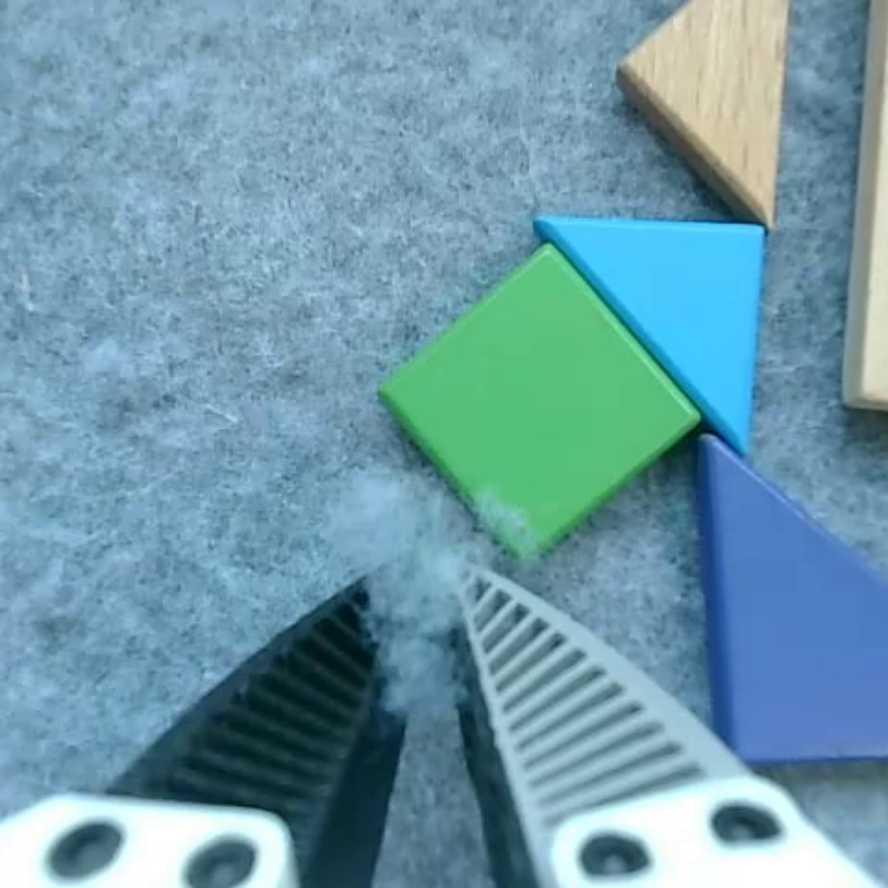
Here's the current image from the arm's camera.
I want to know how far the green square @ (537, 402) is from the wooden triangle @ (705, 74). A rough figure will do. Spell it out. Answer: Five centimetres.
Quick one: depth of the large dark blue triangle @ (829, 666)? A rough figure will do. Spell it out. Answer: Eleven centimetres.
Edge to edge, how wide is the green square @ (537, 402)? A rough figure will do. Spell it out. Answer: Three centimetres.
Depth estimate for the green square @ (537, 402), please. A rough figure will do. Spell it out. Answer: Twelve centimetres.
